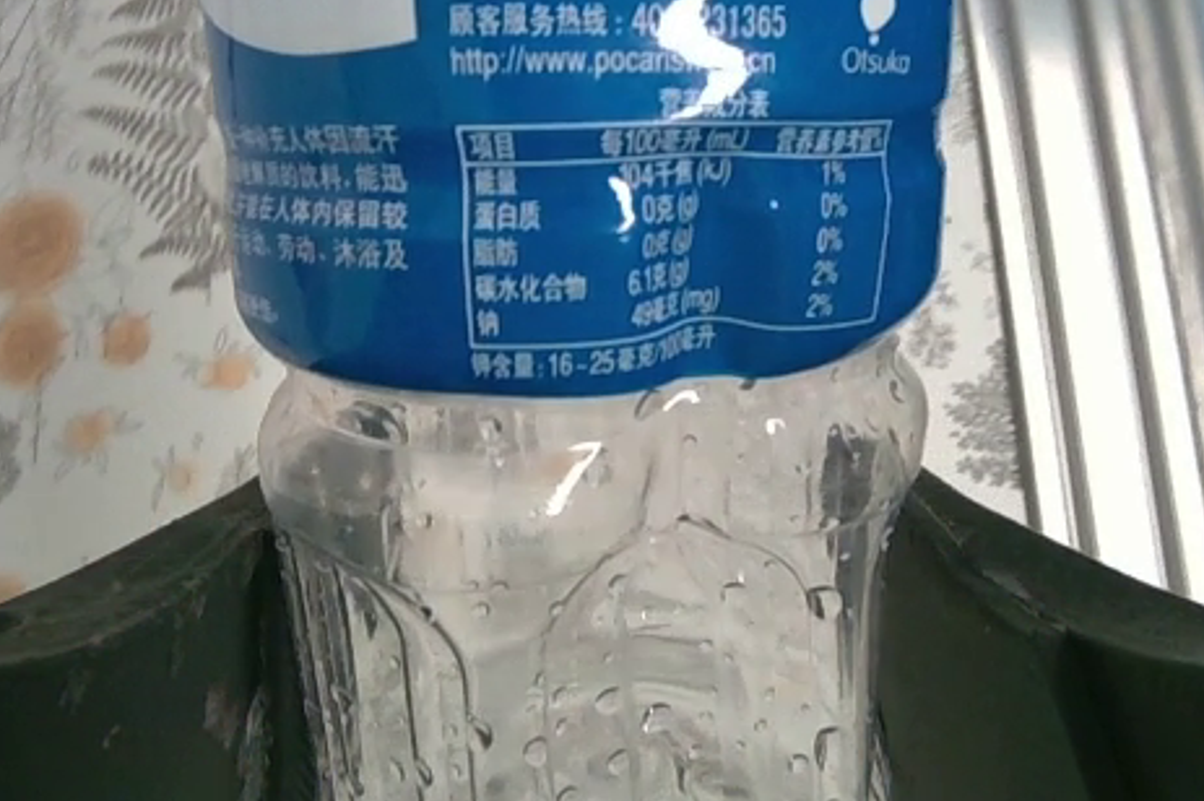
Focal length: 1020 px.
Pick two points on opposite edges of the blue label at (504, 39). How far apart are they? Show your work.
Actual size ~ 5.9 cm
Edge pixels: (209, 39), (950, 39)
Size in pixels = 950 - 209 = 741 px
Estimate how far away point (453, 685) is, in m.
0.093
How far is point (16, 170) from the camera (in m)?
0.404
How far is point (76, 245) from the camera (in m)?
0.397
